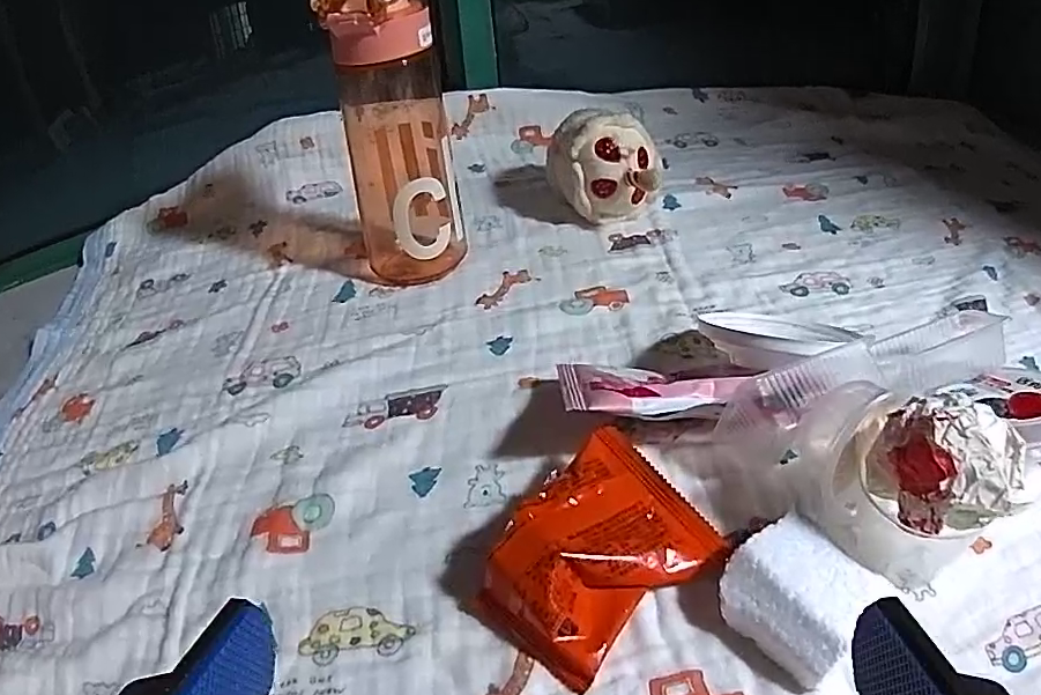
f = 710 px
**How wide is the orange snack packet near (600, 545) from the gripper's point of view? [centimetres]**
approximately 6.4 cm

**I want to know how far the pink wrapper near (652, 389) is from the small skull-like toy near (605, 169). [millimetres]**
approximately 240 mm

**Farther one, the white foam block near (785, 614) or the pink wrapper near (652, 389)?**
the pink wrapper

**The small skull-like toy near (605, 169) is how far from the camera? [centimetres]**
approximately 50.0 cm

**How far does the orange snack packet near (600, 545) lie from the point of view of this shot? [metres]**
approximately 0.277 m

